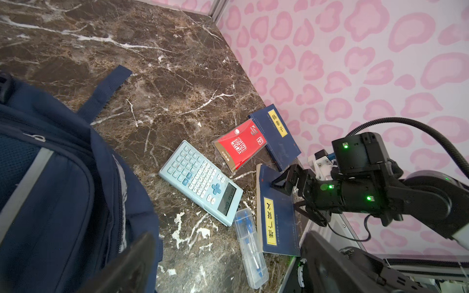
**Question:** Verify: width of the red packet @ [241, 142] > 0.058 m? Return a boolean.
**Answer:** True

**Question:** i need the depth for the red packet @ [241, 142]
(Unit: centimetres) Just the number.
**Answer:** 42.5

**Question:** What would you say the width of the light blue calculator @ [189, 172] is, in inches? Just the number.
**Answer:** 3.1

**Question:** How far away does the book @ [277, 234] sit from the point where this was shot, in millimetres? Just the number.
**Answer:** 373

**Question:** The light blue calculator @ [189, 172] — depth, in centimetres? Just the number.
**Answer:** 30.0

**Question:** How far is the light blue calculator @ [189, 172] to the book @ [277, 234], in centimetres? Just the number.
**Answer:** 24.4

